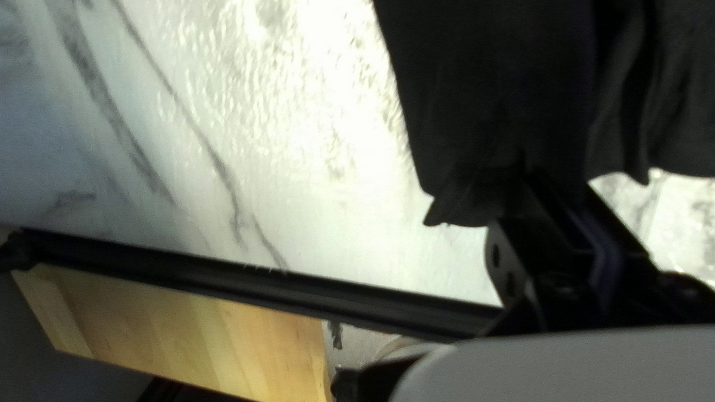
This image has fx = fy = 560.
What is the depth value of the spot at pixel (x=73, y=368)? 0.576 m
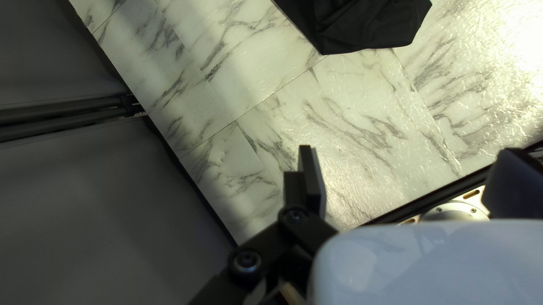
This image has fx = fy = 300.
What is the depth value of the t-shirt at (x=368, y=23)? 0.480 m
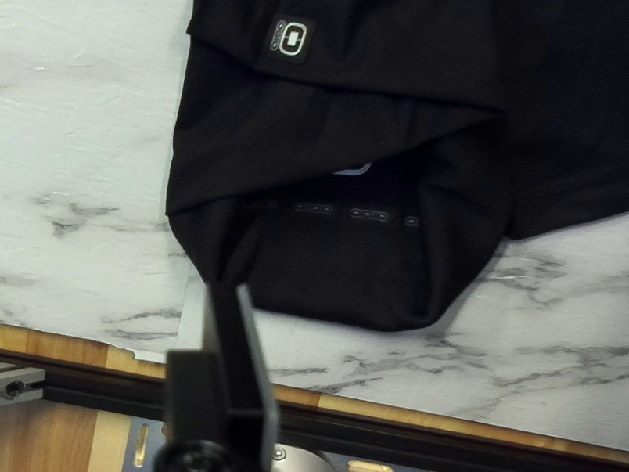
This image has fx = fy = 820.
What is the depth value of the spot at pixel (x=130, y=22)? 0.440 m
